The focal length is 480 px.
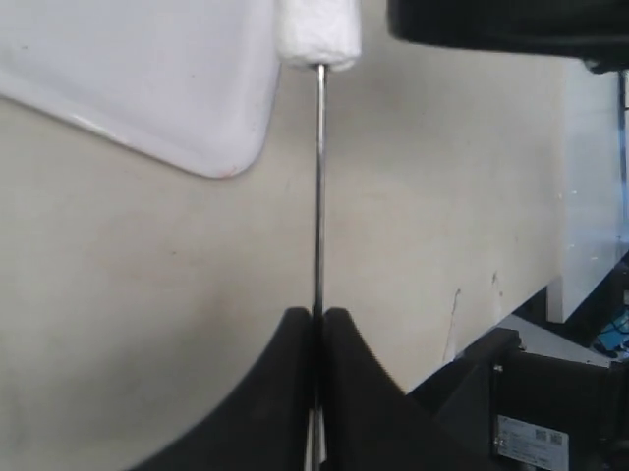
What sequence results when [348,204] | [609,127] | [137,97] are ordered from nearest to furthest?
[137,97]
[348,204]
[609,127]

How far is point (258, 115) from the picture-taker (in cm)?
23.5

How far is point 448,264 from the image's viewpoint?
0.438 meters

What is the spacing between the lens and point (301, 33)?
0.100 m

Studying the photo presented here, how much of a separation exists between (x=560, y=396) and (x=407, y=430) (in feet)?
1.423

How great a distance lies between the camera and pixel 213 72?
0.221 meters

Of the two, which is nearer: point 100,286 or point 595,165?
point 100,286

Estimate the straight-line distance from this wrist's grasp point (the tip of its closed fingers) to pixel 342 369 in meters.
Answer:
0.034

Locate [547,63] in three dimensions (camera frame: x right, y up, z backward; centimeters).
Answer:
(34.8, 22.3, -72.3)

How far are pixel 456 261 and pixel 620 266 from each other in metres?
1.143

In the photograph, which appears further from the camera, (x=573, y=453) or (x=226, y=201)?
(x=573, y=453)

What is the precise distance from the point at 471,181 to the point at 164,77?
357 mm

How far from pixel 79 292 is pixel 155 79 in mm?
88

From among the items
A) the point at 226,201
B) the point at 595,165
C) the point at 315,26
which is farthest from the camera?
the point at 595,165

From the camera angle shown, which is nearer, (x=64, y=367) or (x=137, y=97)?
(x=64, y=367)

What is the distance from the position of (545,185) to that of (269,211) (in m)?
0.594

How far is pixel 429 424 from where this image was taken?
0.071m

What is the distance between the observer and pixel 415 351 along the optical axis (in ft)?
1.262

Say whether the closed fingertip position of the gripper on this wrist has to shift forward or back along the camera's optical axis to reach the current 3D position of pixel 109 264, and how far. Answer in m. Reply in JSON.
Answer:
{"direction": "forward", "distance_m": 0.063}

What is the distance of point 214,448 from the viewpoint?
6.2 cm

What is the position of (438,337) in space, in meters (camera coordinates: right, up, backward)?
(0.109, -0.107, -0.421)

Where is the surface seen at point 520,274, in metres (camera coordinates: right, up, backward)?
(0.262, -0.077, -0.615)

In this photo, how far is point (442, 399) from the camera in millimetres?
415

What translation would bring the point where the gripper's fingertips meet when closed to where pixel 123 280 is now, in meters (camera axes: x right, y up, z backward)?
(-0.074, 0.006, -0.067)

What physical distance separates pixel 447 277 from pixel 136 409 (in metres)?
0.310

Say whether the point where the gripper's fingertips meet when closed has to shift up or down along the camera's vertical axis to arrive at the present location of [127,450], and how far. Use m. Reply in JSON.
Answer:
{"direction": "down", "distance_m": 0.060}

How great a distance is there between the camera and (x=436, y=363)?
1.369 ft
